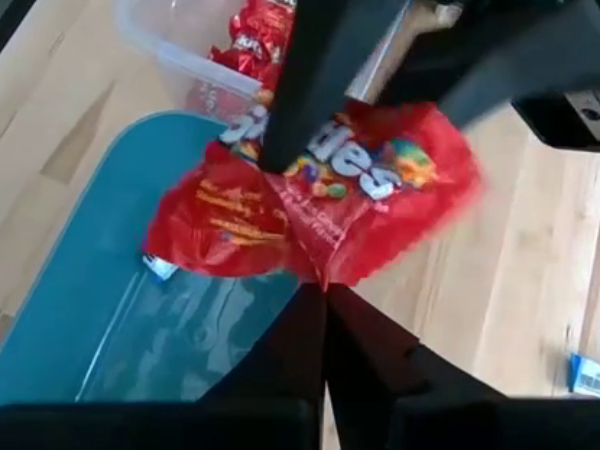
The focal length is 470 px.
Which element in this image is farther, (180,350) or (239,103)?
(180,350)

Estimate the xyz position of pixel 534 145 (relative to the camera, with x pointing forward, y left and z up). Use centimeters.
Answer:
(49.2, -24.1, 8.2)

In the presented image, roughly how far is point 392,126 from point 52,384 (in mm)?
335

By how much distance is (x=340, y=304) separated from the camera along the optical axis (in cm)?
9.3

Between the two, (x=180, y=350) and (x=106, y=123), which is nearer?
(x=180, y=350)

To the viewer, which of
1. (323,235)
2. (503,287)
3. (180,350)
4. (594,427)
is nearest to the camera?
(594,427)

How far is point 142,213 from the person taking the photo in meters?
0.399

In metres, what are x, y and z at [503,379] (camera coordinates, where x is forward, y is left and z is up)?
(0.418, -0.179, -0.136)

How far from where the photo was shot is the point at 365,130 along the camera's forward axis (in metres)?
0.121

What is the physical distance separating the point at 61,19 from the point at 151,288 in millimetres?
310

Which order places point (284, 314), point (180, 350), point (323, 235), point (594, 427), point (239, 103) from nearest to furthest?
point (594, 427)
point (284, 314)
point (323, 235)
point (239, 103)
point (180, 350)

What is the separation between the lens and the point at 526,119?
0.601 ft

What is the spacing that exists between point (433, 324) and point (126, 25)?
1.142 feet

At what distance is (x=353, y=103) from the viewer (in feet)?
0.416

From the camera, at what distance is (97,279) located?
0.366 meters

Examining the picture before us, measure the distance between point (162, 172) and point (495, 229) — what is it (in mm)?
315

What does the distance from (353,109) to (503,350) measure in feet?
1.221

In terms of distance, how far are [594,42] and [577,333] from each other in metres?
0.394

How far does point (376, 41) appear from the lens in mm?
106

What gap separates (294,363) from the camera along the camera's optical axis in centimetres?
6.7

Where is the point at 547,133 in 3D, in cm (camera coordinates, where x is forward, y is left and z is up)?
(18.3, -9.5, 3.5)

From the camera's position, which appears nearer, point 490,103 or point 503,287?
point 490,103

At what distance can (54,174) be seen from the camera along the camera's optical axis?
43.5 cm
